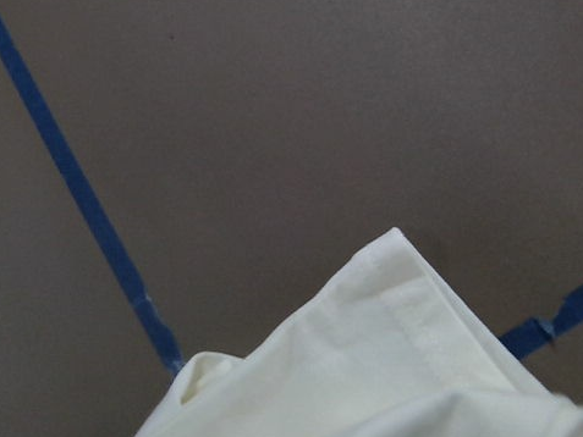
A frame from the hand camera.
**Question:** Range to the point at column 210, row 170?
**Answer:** 24.3 cm

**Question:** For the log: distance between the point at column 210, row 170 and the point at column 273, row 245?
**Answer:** 4.4 cm

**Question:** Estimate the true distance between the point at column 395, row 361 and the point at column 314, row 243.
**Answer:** 5.5 cm

